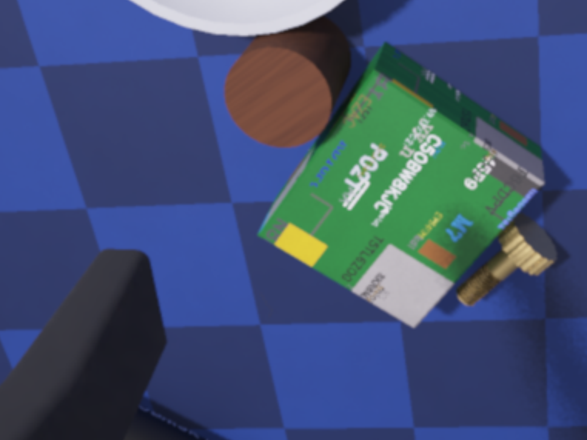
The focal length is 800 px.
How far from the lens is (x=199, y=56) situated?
0.799 ft

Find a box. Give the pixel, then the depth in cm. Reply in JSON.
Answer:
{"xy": [404, 188], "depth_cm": 22.3}

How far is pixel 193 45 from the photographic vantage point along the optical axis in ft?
0.80

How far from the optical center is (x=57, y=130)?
0.27m

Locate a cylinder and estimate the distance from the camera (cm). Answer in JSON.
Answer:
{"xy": [288, 82], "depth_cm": 20.6}

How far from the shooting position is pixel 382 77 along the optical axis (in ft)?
0.68

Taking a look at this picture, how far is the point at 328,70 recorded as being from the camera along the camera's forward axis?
208 millimetres

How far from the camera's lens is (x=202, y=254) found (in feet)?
0.93

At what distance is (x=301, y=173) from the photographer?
0.23 meters

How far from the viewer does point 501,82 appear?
0.23m

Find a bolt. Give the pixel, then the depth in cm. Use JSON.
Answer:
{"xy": [516, 251], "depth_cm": 23.3}
